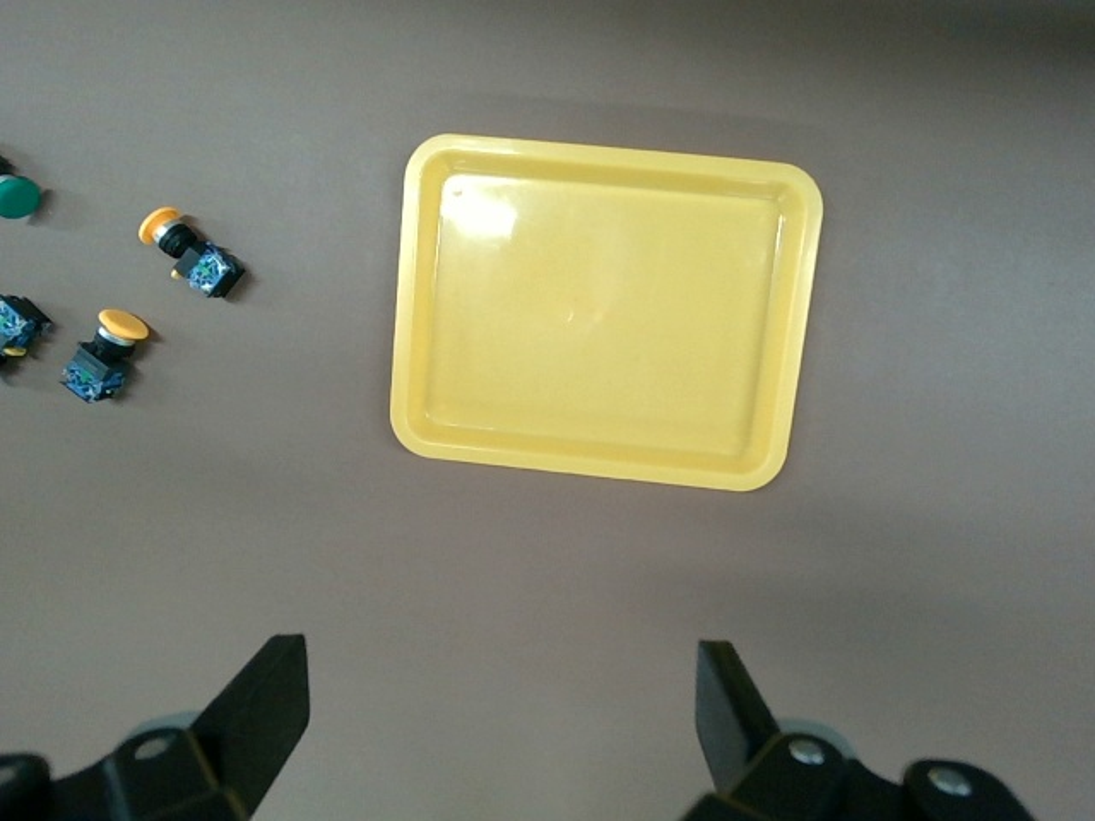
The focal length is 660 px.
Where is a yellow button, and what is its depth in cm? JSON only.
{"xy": [120, 324], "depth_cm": 56.6}
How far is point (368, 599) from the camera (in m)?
0.616
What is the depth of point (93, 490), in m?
0.617
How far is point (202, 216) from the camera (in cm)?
57.6
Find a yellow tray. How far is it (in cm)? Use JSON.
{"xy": [603, 307], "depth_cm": 56.6}
